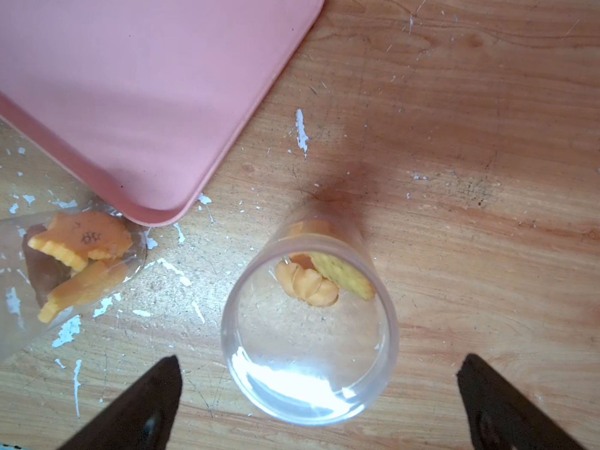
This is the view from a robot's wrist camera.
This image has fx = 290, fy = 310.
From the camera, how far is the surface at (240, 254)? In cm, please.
Around 23.3 cm.
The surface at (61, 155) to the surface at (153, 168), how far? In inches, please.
Around 2.6 in.
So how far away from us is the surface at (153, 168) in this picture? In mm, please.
Around 227 mm.
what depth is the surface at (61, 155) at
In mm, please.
Around 226 mm.
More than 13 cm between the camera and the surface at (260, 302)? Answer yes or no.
Yes.
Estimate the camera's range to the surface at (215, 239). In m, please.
Around 0.233 m.
